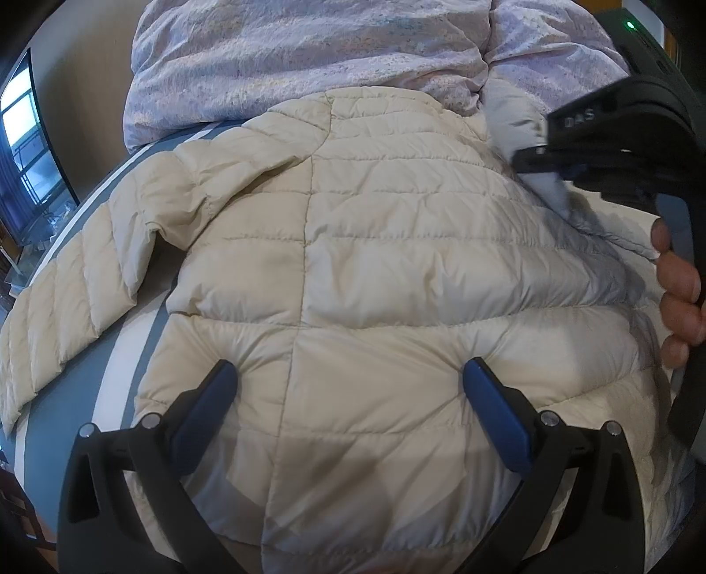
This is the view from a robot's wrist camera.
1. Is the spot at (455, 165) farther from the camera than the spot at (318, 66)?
no
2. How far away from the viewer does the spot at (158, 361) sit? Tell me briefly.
Around 9.4 centimeters.
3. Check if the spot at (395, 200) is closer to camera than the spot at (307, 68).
yes
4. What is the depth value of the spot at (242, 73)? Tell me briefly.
Looks like 27.5 centimeters.
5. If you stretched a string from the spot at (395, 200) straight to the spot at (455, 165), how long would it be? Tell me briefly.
It comes to 7.0 centimeters.
